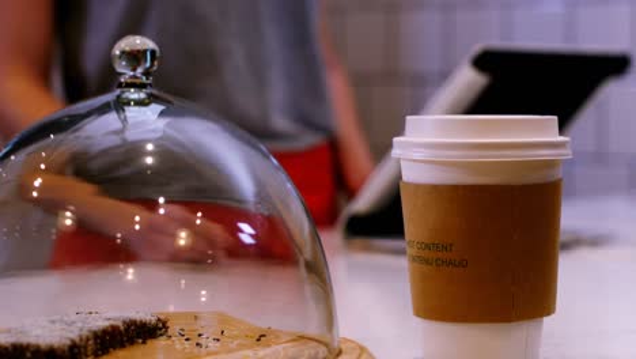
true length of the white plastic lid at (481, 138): 9 cm
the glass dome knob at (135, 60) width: 3 cm
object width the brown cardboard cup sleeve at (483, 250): 8 cm
